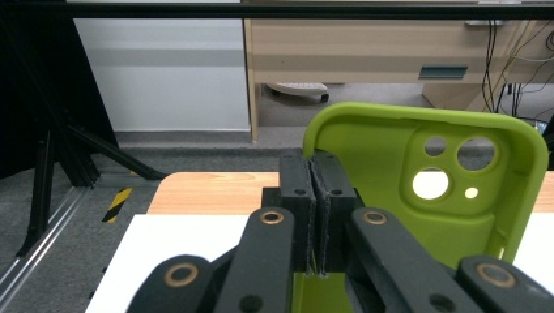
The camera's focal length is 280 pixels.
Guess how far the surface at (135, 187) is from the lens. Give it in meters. 1.27
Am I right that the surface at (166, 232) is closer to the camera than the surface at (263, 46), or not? Yes
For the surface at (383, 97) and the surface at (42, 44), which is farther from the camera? surface at (383, 97)
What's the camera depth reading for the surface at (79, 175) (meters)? 1.22
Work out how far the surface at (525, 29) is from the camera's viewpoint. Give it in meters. 1.20
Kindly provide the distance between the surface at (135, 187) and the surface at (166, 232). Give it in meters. 1.10
